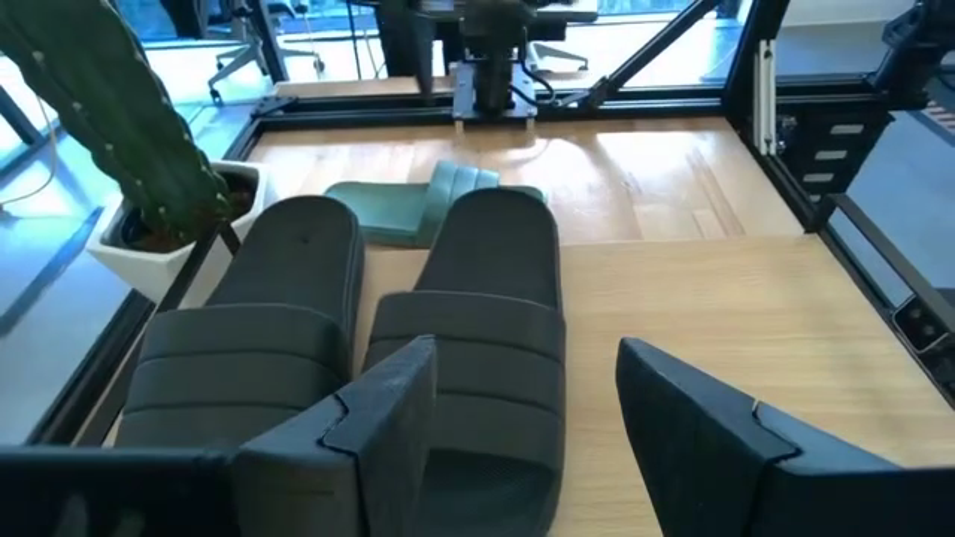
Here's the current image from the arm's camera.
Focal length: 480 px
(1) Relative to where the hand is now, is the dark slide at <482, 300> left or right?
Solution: Left.
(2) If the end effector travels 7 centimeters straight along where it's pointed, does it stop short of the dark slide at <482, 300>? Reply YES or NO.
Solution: YES.
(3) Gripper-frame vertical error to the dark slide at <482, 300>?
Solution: 2.8 centimeters down.
